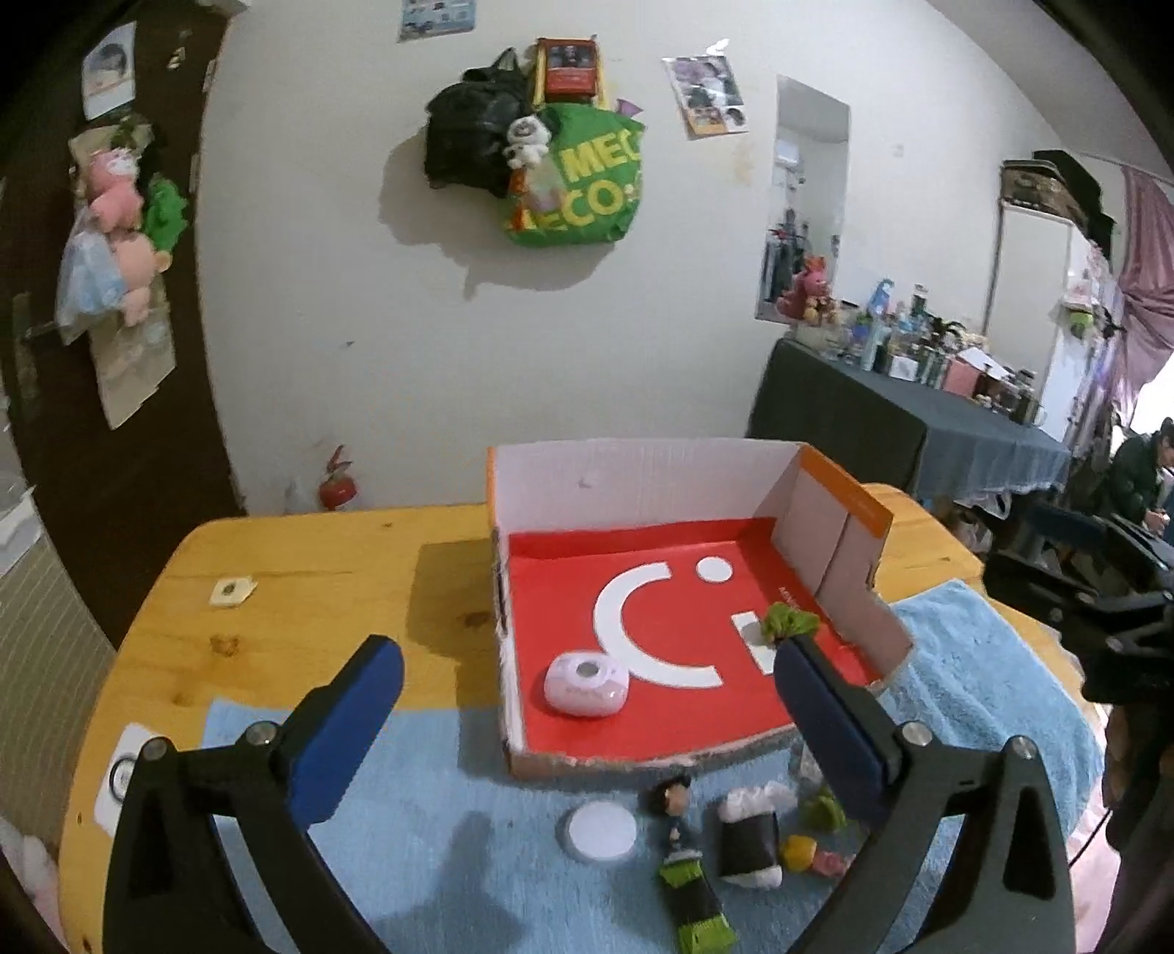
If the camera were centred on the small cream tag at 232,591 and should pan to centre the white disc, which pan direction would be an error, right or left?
left

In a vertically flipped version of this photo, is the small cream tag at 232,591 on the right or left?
left

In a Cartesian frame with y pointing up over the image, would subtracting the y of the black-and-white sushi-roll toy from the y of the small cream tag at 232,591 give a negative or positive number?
positive

